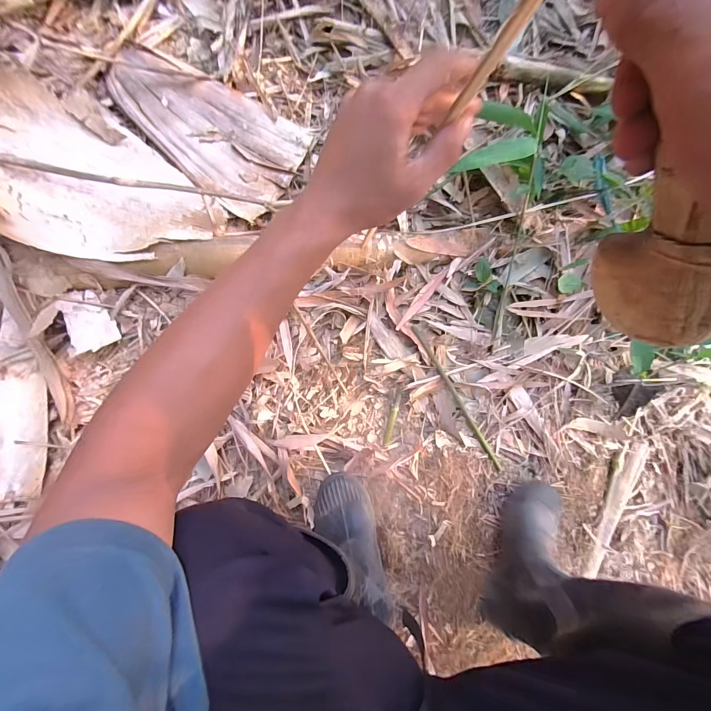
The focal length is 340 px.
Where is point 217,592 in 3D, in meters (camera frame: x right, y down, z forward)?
(-0.083, 0.142, 0.203)

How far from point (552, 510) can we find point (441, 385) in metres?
0.309

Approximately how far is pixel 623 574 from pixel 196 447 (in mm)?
949

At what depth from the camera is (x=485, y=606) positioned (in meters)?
0.597

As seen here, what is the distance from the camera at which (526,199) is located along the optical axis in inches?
24.76

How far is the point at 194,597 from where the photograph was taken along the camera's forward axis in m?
0.195

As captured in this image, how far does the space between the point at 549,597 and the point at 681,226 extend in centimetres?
54.8

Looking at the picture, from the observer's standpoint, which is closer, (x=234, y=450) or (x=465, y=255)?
(x=234, y=450)

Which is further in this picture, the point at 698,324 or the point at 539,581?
the point at 539,581

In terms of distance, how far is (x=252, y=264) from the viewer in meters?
0.246

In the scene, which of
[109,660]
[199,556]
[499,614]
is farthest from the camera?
[499,614]

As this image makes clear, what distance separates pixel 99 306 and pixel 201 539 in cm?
49.9

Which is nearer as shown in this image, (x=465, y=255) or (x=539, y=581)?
(x=539, y=581)

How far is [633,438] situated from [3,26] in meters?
1.395

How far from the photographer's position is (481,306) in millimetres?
673

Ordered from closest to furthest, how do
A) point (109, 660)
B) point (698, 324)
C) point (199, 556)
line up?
point (109, 660) < point (698, 324) < point (199, 556)

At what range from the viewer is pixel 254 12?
0.684 m

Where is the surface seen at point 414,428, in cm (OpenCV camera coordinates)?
(11.2, 14.0, 64.2)

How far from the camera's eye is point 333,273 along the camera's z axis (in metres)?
0.616

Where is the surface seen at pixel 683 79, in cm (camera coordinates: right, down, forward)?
(9.5, -8.0, 9.8)

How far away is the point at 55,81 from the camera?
595mm

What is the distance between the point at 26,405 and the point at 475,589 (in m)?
0.795

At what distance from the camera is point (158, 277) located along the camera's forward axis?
562 mm
